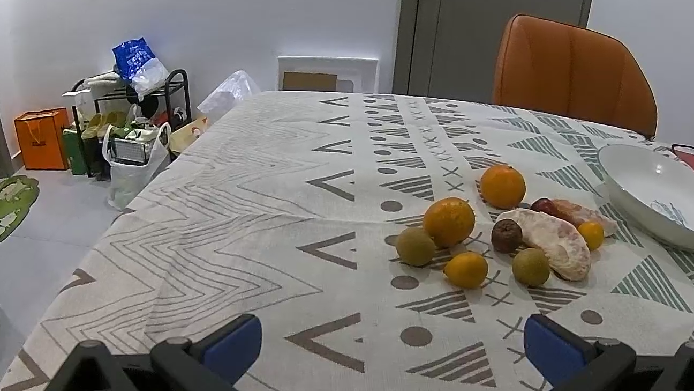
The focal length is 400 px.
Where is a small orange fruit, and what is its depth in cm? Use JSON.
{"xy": [465, 270], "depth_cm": 26.1}
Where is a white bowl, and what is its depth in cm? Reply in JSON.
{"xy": [670, 199], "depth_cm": 41.1}
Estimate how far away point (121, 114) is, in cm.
156.7
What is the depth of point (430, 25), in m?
1.610
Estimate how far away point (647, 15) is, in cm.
114.9
